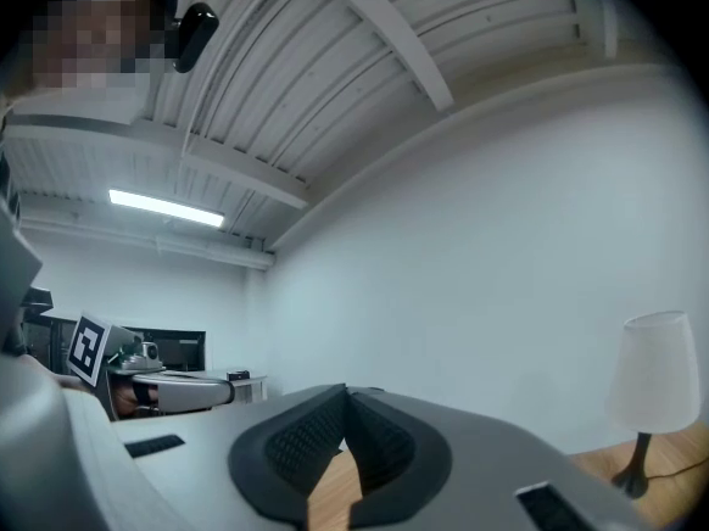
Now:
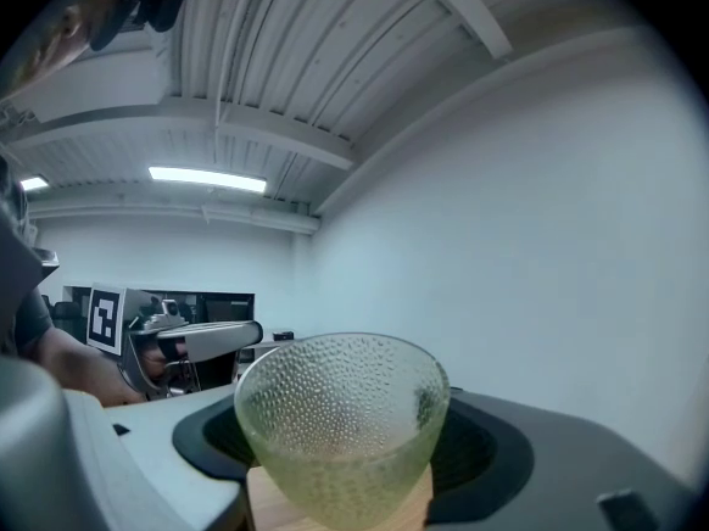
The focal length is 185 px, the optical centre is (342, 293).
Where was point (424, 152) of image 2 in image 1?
[372, 197]
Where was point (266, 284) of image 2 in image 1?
[217, 321]
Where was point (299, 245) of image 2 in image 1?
[252, 281]
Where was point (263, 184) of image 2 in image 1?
[220, 218]
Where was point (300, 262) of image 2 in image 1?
[253, 298]
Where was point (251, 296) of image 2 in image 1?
[202, 334]
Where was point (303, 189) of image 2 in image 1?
[259, 225]
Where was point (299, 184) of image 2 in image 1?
[254, 220]
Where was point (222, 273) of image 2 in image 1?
[171, 309]
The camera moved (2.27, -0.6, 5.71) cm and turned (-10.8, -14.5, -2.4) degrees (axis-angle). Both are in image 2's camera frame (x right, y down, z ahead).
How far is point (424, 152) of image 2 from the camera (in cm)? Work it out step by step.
Match in image 1: (372, 197)
Lens distortion: too large to triangulate
Depth by eye ≈ 101.8 cm
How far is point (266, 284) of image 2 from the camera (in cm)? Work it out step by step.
Match in image 1: (217, 321)
Lens distortion: too large to triangulate
Depth by eye ≈ 277.1 cm
